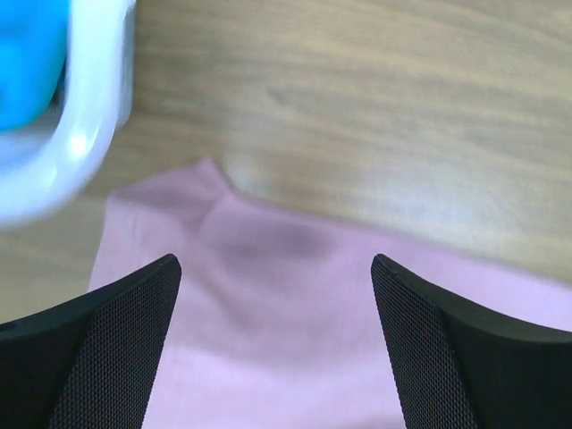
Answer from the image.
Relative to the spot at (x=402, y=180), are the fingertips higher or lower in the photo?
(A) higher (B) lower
(B)
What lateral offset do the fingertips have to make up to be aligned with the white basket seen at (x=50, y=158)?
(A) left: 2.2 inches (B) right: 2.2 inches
(A)
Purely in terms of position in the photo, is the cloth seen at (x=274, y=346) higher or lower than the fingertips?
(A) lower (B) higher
(A)
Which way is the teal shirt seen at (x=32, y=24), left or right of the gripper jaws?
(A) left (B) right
(A)
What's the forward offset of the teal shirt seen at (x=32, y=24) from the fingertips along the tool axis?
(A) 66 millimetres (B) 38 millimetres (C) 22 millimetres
(A)
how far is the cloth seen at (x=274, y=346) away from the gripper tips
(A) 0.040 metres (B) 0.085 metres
(B)
